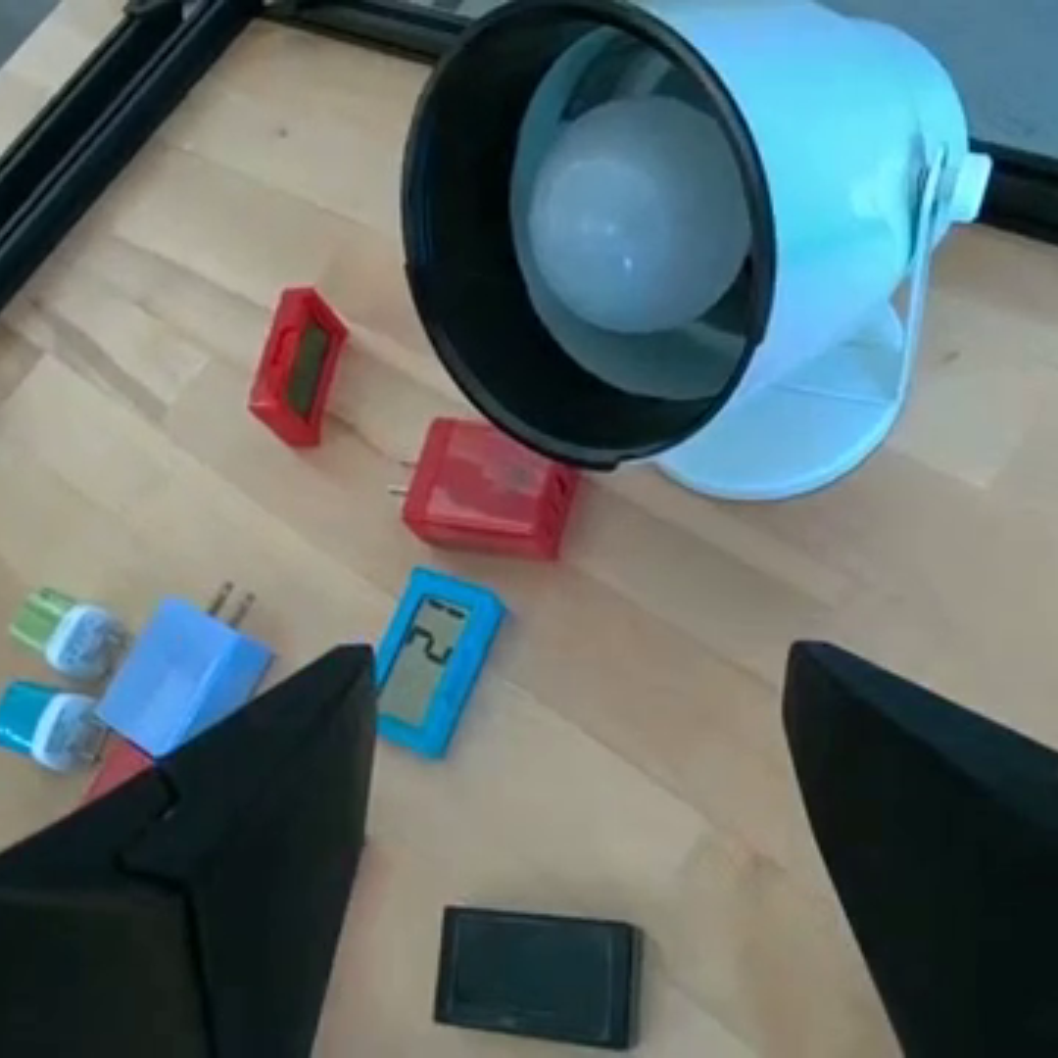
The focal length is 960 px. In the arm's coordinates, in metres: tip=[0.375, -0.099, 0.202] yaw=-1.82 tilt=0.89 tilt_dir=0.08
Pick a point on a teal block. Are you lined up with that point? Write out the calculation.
Teal block: pixel (433, 653)
Where the gripper would land if lowered straight down: (796, 884)
Error right in the picture ≈ -0.117 m
Error up in the picture ≈ 0.083 m
Picture right, in the arm's axes = (cos(yaw), sin(yaw)) = (cos(-1.82), sin(-1.82)) = (-0.247, -0.969)
Picture up, in the arm's axes = (-sin(yaw), cos(yaw)) = (0.969, -0.247)
Move = error right · picture right + error up · picture up = -0.117 · (-0.247, -0.969) + 0.083 · (0.969, -0.247) = (0.109, 0.093) m
Target = tip + move = (0.375, -0.099) + (0.109, 0.093) = (0.484, -0.006) m
Distance to move = √(0.109² + 0.093²) = 0.143 m
Lined up (within 0.02 m)? 0.143 ≥ 0.02, so no
